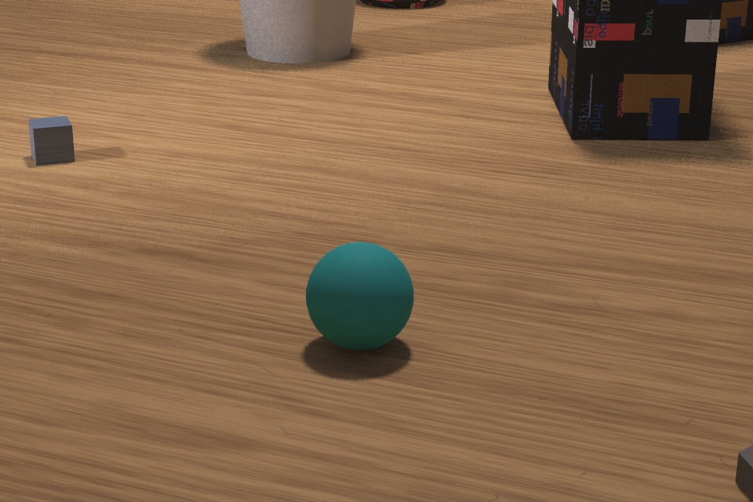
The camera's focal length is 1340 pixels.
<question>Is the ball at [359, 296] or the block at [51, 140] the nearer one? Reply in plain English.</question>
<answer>The ball, by the look of it.</answer>
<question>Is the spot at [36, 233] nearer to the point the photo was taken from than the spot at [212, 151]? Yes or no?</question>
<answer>Yes.</answer>
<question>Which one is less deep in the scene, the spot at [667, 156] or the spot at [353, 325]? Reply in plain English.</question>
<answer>Going with the spot at [353, 325].</answer>
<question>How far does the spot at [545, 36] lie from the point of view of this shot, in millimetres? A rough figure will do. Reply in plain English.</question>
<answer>844 mm.</answer>
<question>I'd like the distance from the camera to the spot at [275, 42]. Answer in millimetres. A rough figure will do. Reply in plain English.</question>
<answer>About 766 mm.</answer>
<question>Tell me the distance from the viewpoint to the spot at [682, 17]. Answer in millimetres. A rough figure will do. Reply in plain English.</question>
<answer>Estimated at 604 mm.</answer>
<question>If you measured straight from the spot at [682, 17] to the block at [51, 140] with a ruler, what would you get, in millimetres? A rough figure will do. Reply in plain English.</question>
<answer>I get 285 mm.</answer>
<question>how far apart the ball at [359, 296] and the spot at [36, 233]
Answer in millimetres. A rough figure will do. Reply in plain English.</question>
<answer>I get 169 mm.</answer>
